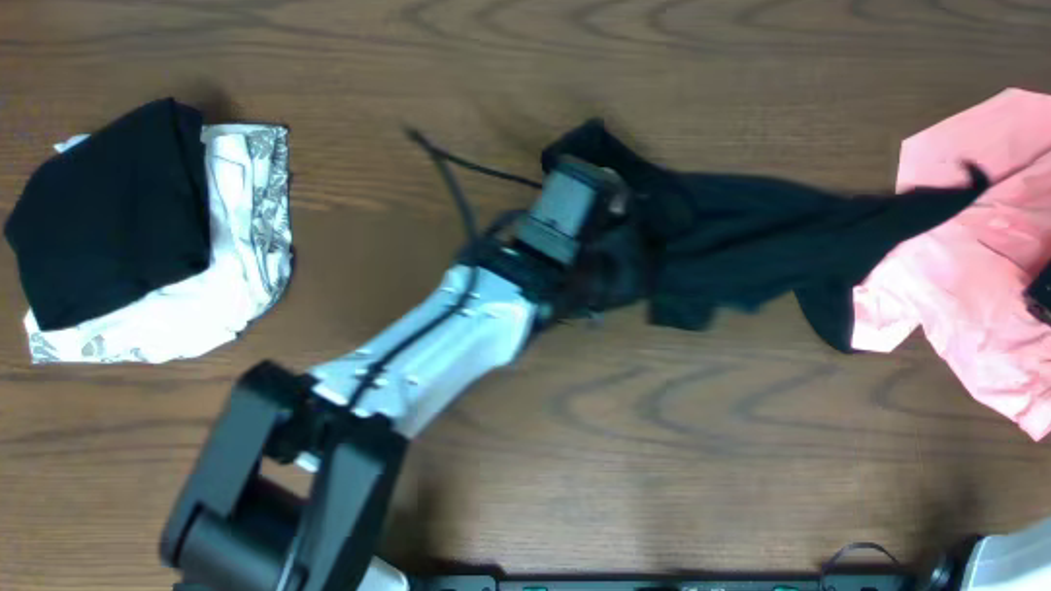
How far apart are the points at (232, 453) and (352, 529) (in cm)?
7.5
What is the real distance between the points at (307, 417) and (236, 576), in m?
0.09
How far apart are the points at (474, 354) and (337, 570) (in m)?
0.16
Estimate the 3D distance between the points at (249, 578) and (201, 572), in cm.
3.1
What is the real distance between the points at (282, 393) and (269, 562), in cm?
8.5
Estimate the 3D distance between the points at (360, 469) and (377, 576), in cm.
21.9
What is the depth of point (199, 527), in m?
0.45
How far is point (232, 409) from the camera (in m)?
0.45
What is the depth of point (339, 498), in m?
0.44
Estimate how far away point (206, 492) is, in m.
0.45
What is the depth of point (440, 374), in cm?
51.7
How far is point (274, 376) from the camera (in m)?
0.46
